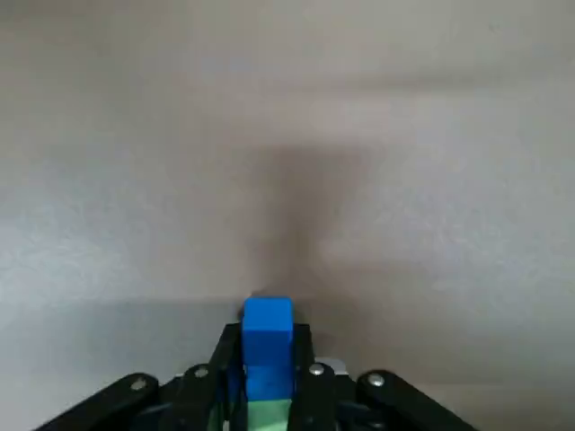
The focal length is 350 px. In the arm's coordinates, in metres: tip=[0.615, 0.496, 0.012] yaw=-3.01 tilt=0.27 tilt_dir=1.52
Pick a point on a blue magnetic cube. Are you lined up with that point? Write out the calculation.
Blue magnetic cube: at (268, 316)
Where the gripper would land: (269, 338)
Error right in the image ≈ 0.001 m
Error up in the image ≈ 0.021 m
Image right, in the arm's axes = (cos(yaw), sin(yaw)) = (cos(-3.01), sin(-3.01)) = (-0.991, -0.131)
Image up, in the arm's axes = (-sin(yaw), cos(yaw)) = (0.131, -0.991)
Move = error right * image right + error up * image up = 0.001 * (-0.991, -0.131) + 0.021 * (0.131, -0.991) = (0.002, -0.021) m
Target = tip + move = (0.615, 0.496) + (0.002, -0.021) = (0.617, 0.475) m
Distance to move = sqrt(0.002^2 + (-0.021)^2) = 0.021 m
Lined up (within 0.02 m)? 0.021 >= 0.02, so no
